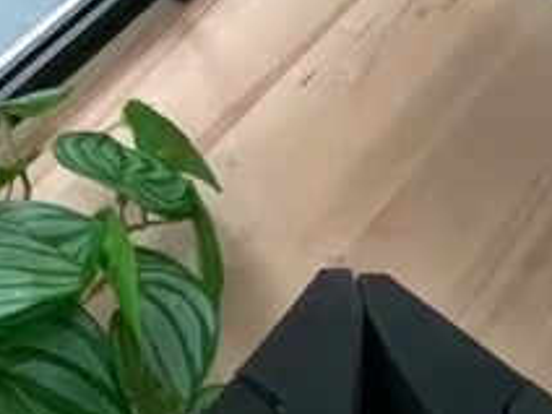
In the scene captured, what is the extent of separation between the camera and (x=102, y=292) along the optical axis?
28.2 cm

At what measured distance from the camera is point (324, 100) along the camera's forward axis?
422mm

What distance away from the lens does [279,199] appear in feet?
1.30

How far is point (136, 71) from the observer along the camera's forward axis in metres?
0.45

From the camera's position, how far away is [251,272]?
1.236ft

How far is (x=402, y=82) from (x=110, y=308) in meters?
0.21

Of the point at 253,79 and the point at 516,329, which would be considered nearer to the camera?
the point at 516,329

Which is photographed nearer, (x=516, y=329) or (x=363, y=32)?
(x=516, y=329)

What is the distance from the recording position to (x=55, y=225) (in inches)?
10.88

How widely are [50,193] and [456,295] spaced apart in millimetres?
187

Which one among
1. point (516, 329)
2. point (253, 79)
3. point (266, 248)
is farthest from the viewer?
point (253, 79)

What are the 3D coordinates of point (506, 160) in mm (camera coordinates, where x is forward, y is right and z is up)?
(392, 107, 22)

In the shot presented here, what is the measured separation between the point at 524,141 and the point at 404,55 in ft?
0.25

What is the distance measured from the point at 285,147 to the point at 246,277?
7.2 cm

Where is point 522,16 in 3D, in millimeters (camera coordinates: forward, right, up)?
(435, 128, 99)

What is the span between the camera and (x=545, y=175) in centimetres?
38.5

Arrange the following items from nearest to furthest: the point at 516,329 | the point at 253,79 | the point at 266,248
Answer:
the point at 516,329 < the point at 266,248 < the point at 253,79

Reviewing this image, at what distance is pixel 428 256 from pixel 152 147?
130mm

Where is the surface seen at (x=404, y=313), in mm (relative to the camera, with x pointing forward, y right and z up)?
(91, 14, -11)

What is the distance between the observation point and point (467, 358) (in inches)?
3.11

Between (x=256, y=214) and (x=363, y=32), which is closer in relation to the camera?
(x=256, y=214)

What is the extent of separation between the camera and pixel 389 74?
0.43 meters
